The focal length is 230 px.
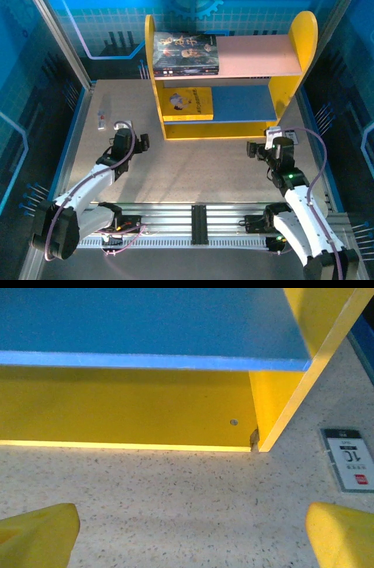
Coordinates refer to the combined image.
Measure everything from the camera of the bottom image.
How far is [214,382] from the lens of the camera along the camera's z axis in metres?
0.329

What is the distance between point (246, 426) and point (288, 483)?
8.2 centimetres

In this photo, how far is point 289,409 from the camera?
21.4cm

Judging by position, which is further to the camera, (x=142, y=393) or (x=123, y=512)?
(x=142, y=393)

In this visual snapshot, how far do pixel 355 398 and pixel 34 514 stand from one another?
0.401m

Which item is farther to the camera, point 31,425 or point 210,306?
point 31,425

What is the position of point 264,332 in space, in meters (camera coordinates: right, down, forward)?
(0.061, -0.079, 0.181)

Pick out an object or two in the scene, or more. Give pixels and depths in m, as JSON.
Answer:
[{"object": "label card", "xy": [350, 459], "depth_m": 0.269}]

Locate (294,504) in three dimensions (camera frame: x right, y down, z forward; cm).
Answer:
(11.6, 8.1, 24.8)

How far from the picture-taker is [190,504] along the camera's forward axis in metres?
0.246

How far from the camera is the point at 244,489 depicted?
0.840 feet

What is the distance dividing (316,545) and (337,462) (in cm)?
22.2

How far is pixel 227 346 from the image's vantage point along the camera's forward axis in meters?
0.170

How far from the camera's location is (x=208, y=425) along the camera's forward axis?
0.946ft

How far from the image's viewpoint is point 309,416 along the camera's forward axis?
314 millimetres

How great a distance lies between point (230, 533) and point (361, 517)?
0.175 m

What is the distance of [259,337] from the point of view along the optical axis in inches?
6.99

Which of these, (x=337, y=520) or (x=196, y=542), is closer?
(x=337, y=520)
